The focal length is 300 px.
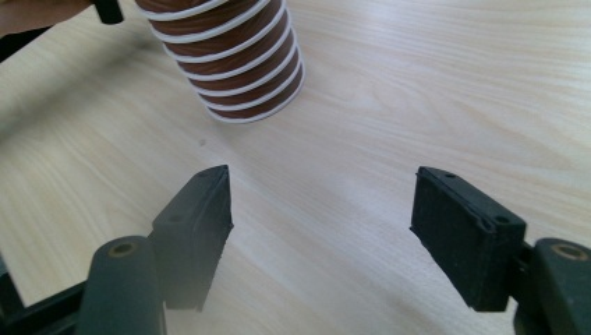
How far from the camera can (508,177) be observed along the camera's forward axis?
0.159 metres

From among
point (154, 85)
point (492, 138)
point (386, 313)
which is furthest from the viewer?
point (154, 85)

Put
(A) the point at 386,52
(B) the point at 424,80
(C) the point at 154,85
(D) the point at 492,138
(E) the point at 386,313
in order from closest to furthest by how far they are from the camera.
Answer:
(E) the point at 386,313 → (D) the point at 492,138 → (B) the point at 424,80 → (A) the point at 386,52 → (C) the point at 154,85

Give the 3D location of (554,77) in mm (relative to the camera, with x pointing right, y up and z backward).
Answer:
(159, 55, -185)

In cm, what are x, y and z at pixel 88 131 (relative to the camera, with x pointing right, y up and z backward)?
(-18.9, 3.2, -27.6)

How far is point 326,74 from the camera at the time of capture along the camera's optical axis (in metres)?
0.237

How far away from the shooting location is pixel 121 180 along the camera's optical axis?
0.230 meters

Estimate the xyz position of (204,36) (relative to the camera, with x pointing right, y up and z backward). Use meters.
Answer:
(-0.050, 0.072, -0.168)

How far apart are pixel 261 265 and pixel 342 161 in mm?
79

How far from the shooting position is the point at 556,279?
0.056 metres

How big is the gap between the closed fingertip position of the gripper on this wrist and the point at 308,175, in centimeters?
7.9

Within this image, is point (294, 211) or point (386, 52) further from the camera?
point (386, 52)

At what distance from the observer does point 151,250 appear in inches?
2.54

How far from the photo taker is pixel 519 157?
0.164 metres

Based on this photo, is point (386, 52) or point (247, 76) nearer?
point (247, 76)

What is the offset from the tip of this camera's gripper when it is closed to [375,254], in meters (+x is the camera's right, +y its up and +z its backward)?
(0.032, -0.038, -0.043)

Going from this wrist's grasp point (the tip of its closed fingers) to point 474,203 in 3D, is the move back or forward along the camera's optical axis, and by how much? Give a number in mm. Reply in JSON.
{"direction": "back", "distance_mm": 36}

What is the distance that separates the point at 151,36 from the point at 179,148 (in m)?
0.190

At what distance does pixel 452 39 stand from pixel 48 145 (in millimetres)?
360

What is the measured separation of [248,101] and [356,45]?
10.5 cm

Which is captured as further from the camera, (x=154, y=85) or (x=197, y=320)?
(x=154, y=85)

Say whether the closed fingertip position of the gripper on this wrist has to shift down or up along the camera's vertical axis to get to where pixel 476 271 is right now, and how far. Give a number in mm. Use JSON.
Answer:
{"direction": "down", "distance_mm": 19}

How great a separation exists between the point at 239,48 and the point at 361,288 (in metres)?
0.148

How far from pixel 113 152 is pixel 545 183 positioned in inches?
11.65

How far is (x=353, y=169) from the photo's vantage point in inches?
7.29

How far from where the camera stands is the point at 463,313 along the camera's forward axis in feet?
0.435

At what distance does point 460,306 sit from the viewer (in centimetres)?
13.4
